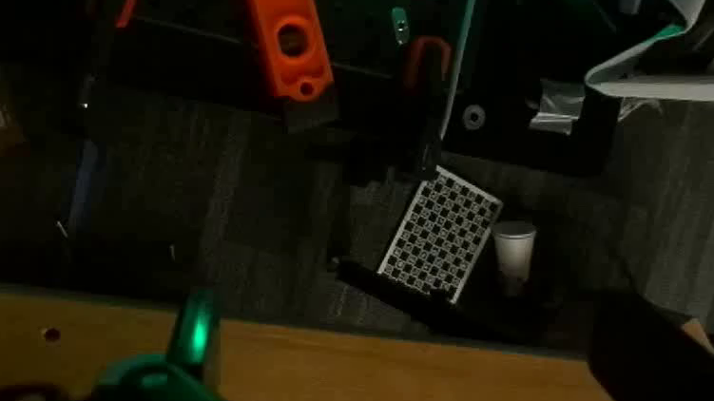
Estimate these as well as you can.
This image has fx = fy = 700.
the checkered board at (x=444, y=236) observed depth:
62.4 in
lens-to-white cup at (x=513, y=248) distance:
62.7 in
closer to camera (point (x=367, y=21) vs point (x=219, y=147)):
point (x=367, y=21)
